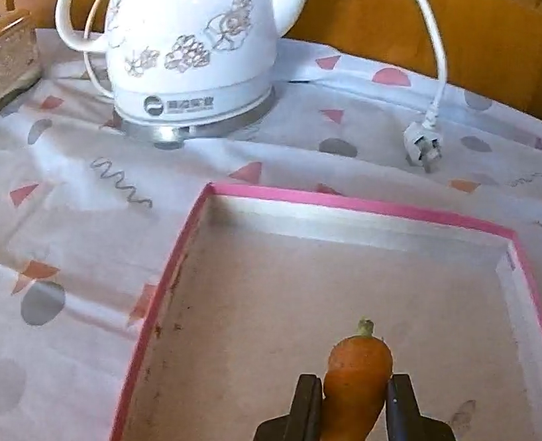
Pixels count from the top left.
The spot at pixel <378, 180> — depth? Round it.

26 cm

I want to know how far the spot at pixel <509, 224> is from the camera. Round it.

25 cm

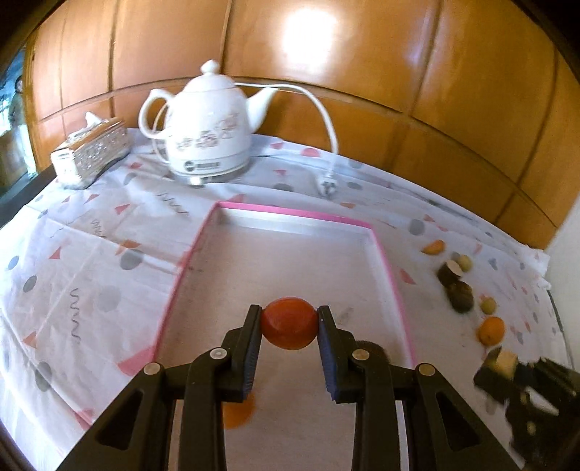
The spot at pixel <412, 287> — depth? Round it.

23 cm

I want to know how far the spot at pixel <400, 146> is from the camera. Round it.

38 cm

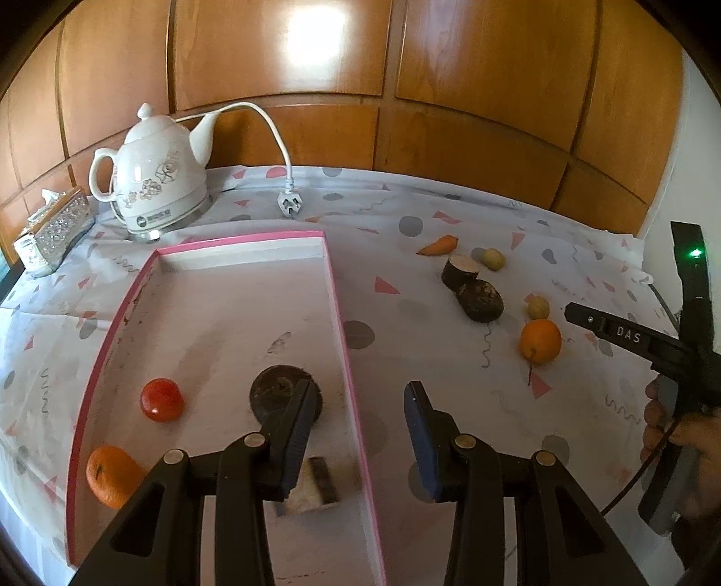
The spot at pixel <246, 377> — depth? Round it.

17 cm

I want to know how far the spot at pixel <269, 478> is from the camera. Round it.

6 cm

